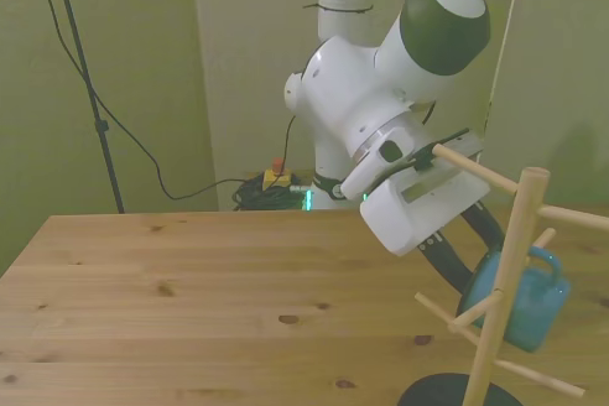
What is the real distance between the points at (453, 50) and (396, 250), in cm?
21.6
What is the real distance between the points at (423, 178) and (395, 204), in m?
0.084
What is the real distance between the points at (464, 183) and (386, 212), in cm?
14.6
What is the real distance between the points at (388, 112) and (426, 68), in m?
0.060
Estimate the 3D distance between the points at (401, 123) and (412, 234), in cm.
13.4
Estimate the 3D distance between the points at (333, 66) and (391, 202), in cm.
17.8
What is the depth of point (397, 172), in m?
0.507
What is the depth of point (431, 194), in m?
0.531
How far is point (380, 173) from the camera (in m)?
0.492
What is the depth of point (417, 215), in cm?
50.0
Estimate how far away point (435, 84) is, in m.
0.550
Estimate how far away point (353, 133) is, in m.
0.549
